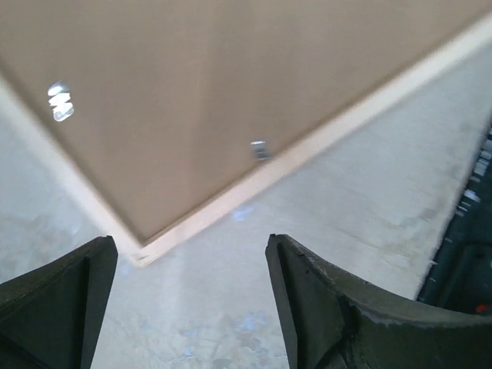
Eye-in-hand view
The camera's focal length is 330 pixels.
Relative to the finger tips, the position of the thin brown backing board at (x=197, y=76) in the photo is higher.
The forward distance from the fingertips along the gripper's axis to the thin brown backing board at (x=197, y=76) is 13.0 centimeters.
